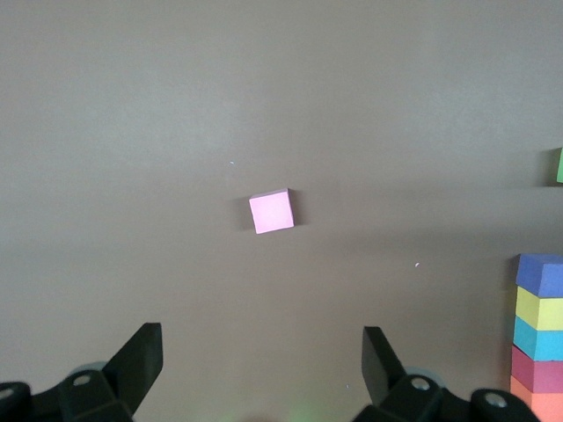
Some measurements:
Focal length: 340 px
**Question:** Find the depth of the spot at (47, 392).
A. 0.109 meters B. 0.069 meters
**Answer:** A.

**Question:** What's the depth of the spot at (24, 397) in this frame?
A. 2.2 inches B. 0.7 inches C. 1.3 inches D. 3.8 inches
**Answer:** D.

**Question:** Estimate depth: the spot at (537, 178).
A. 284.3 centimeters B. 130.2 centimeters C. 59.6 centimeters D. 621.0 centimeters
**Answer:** C.

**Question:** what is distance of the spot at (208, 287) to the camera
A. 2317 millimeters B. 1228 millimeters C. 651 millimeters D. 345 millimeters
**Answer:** C.

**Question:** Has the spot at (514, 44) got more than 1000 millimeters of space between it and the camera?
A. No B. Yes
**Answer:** A.

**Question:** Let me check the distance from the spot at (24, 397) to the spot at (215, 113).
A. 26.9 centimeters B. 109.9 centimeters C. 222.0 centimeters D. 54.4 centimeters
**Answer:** D.

